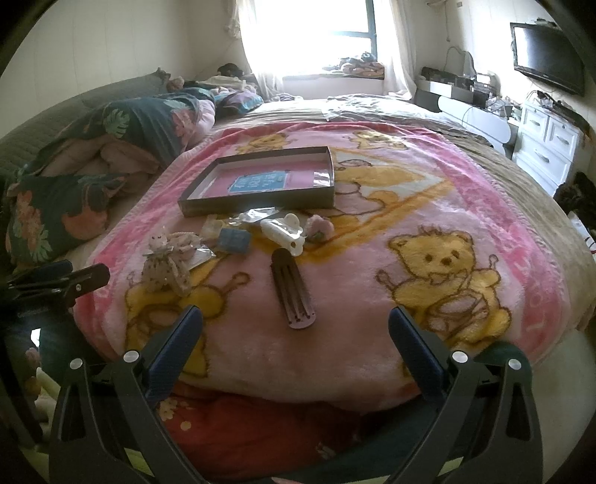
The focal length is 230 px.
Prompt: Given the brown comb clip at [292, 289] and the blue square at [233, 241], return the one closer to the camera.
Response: It looks like the brown comb clip is nearer.

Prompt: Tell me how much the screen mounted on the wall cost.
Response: I can't tell the screen's price from this photo.

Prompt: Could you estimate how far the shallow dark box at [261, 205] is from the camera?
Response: Estimated at 15.4 inches.

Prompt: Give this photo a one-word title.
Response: Bedroom

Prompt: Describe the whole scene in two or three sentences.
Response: A bed is covered with a pink blanket printed with yellow bears, and a shallow dark box and several small items lie on top of it. Behind the bed are a bright window with pale curtains, a white chest of drawers and a dark screen on the wall. Dark gripper fingers reach in from the bottom of the view.

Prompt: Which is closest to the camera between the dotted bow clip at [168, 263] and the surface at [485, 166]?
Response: It looks like the dotted bow clip at [168, 263] is nearer.

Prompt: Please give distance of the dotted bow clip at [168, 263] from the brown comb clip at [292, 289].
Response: Around 6.5 inches, point to point.

